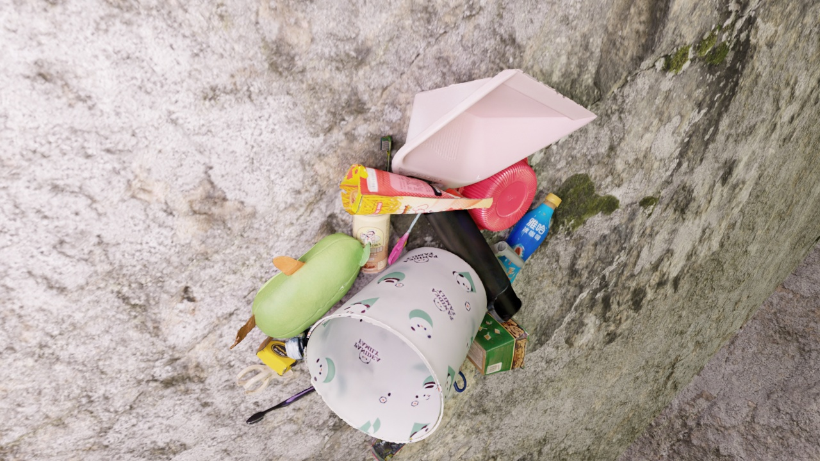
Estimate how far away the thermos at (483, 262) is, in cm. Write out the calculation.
Edges: (444, 211), (513, 316)
Real span parallel to the image plane ≈ 21.9 cm
Apparent span = √((513 − 444)² + (316 − 211)²) = 126 px
Focal length ≈ 590 px
Distance = focal length × real span ÷ apparent span = 590 × 21.9 ÷ 126 = 102.5 cm
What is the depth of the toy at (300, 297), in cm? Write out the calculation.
Edges: (345, 234), (231, 347)
Real span parallel to the image plane ≈ 24.3 cm
Apparent span = √((345 − 231)² + (347 − 234)²) = 161 px
Distance = focal length × real span ÷ apparent span = 590 × 24.3 ÷ 161 = 89.0 cm
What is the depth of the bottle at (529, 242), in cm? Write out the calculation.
Edges: (557, 196), (504, 269)
Real span parallel to the image plane ≈ 18.6 cm
Apparent span = √((557 − 504)² + (269 − 196)²) = 90 px
Distance = focal length × real span ÷ apparent span = 590 × 18.6 ÷ 90 = 121.9 cm
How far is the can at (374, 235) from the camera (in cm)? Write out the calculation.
Edges: (371, 215), (369, 274)
Real span parallel to the image plane ≈ 9.4 cm
Apparent span = √((371 − 369)² + (274 − 215)²) = 59 px
Distance = focal length × real span ÷ apparent span = 590 × 9.4 ÷ 59 = 94.0 cm
